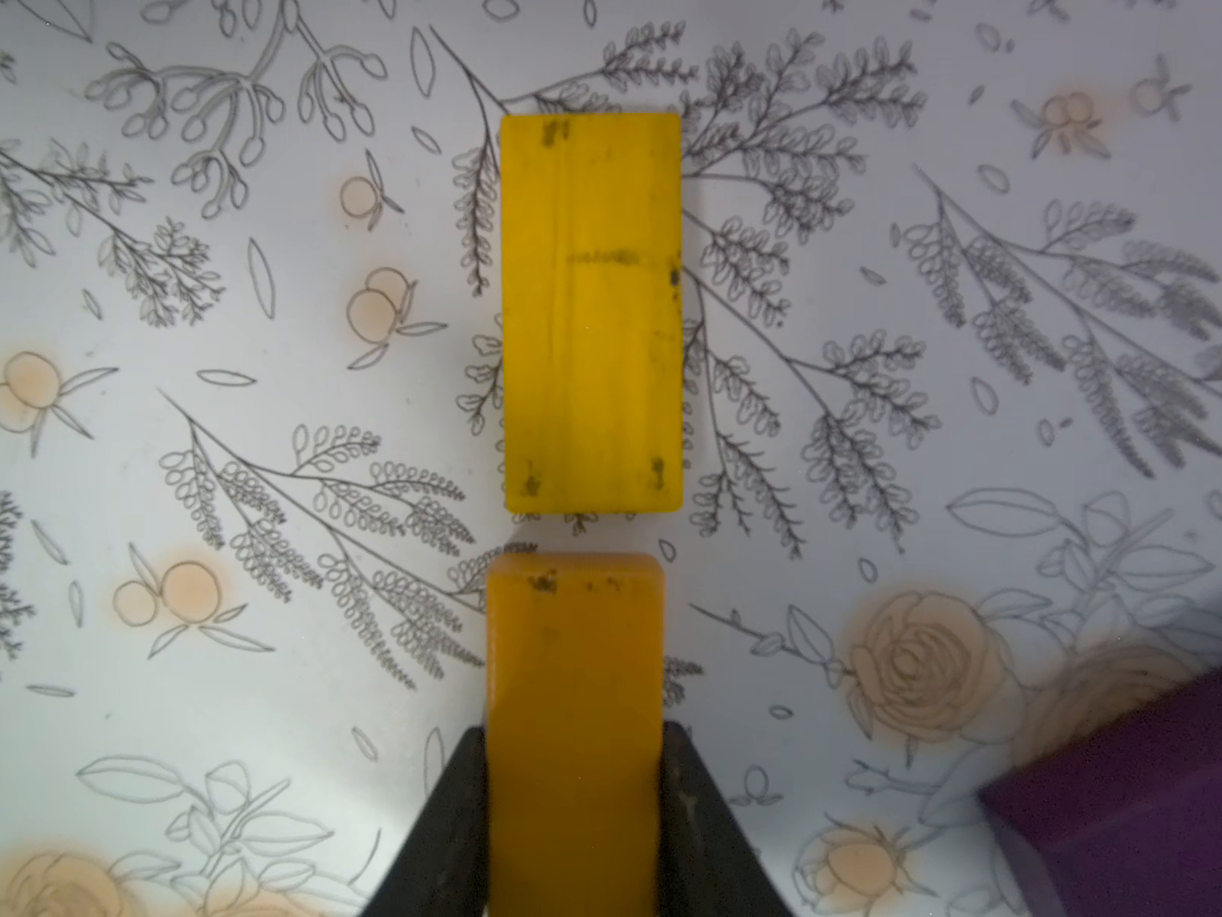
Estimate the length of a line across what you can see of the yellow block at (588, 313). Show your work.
True size: about 2.9 cm
Edges: (502, 315), (682, 312)
Size in the image = sqrt((682 - 502)^2 + (315 - 312)^2) = 180 px
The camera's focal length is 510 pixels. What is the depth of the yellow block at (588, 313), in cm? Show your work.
Depth = focal length * true size / size in the image = 510 * 2.9 / 180 = 8.2 cm
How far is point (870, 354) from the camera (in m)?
0.098
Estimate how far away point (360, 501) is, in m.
0.100
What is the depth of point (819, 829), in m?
0.100
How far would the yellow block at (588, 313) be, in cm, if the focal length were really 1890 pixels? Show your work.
Depth = focal length * true size / size in the image = 1890 * 2.9 / 180 = 30.4 cm
